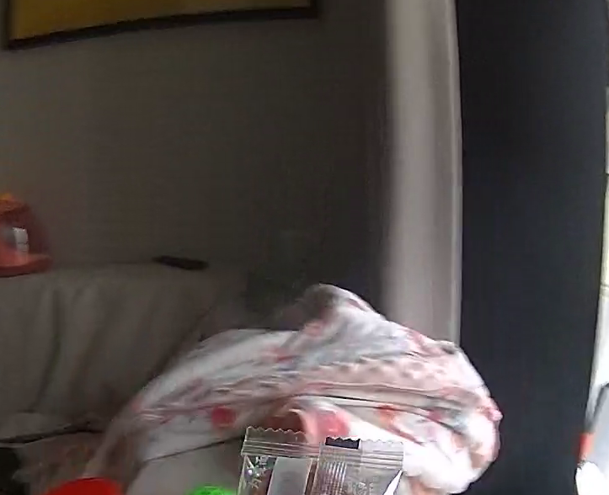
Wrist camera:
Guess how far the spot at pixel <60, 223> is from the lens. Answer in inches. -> 50.7 inches
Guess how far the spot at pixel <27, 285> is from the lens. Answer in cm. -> 112.6 centimeters
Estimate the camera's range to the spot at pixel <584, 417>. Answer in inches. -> 39.7 inches
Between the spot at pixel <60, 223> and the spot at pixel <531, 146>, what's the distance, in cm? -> 94.5 centimeters
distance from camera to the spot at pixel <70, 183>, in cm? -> 129.0 centimeters
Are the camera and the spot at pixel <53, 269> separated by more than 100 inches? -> no
